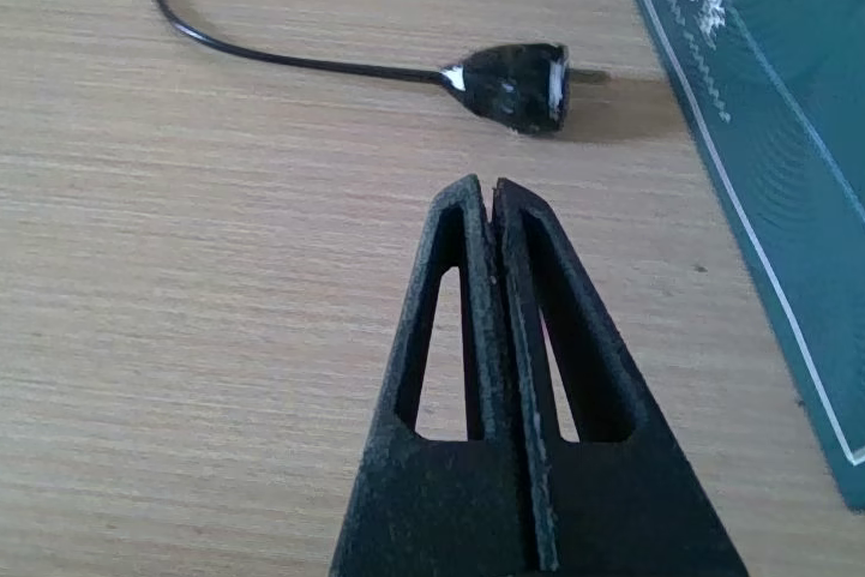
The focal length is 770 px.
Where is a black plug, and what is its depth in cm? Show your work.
Position in the image: (508, 82)
Opposite edges: (449, 88), (566, 88)
Apparent size = 566 − 449 = 117 px
Actual size ≈ 4.0 cm
Distance from the camera = focal length × actual size ÷ apparent size = 770 × 4.0 ÷ 117 = 26.3 cm
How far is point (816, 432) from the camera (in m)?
0.211
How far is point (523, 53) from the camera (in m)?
0.256
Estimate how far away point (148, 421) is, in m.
0.216
